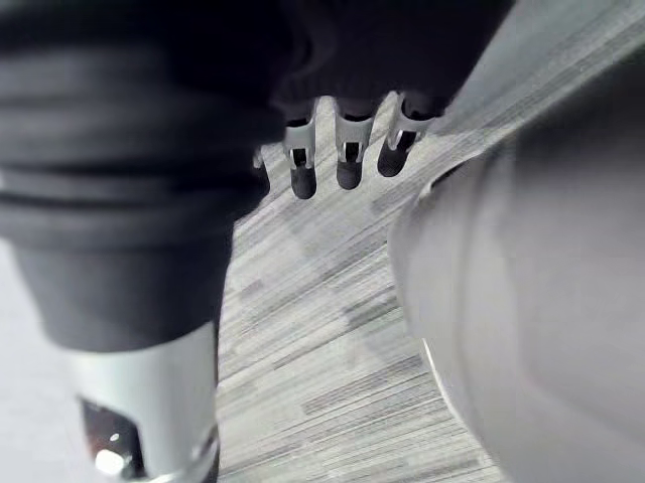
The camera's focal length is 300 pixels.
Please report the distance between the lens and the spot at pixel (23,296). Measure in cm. The depth of the spot at pixel (23,296) is 92.9 cm.
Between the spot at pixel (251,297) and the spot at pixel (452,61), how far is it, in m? A straight line from the spot at pixel (452,61) to the spot at pixel (251,297) would be 0.790 m long.
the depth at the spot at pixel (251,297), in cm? The z-distance from the camera to the spot at pixel (251,297) is 81.6 cm.
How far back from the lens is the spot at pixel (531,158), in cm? The spot at pixel (531,158) is at a depth of 10.5 cm.
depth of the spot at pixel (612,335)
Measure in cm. The range from the camera to the spot at pixel (612,335) is 7.5 cm.
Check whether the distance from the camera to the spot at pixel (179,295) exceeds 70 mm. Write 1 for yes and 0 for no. 0
